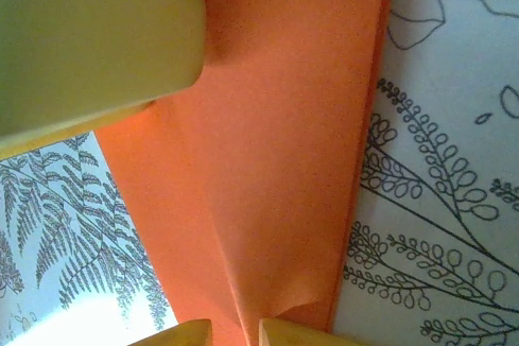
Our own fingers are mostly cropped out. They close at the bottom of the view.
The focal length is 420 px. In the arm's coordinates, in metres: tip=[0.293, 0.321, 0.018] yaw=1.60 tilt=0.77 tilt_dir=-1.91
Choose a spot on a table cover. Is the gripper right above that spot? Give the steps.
Table cover: pixel (484, 191)
Spot straight below the gripper: (246, 332)
Gap right in the picture ≈ 0.044 m
Gap up in the picture ≈ 0.039 m
Picture right, in the arm's axes = (cos(yaw), sin(yaw)) = (cos(1.60), sin(1.60)) = (-0.029, 1.000)
Picture up, in the arm's axes = (-sin(yaw), cos(yaw)) = (-1.000, -0.029)
Move = gap right × picture right + gap up × picture up = 0.044 × (-0.029, 1.000) + 0.039 × (-1.000, -0.029) = (-0.040, 0.043) m
Target = tip + move = (0.293, 0.321) + (-0.040, 0.043) = (0.253, 0.364) m
Length of the move = √((-0.040)² + 0.043²) = 0.059 m
Lined up (within 0.02 m)? 0.059 ≥ 0.02, so no
